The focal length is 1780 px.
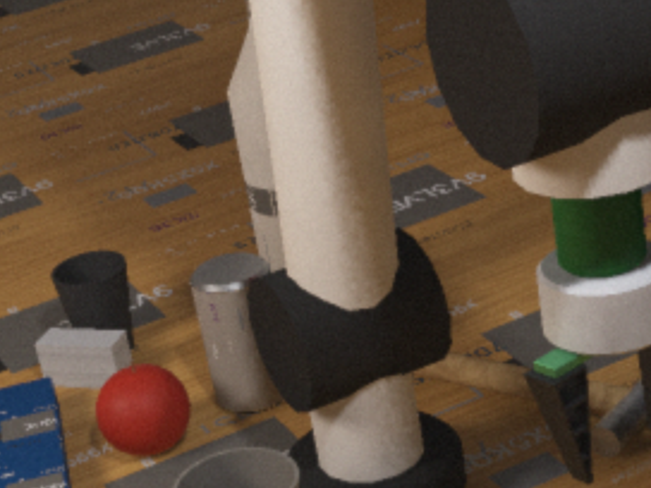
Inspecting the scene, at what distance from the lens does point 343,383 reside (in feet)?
4.069

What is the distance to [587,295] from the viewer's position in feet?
2.911

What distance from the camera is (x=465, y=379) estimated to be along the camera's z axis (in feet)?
4.755

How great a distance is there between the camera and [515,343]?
4.977ft

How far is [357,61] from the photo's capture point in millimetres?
1143

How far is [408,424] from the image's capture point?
4.238 feet

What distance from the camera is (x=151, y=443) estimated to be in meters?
1.415

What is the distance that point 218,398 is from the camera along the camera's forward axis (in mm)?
1486
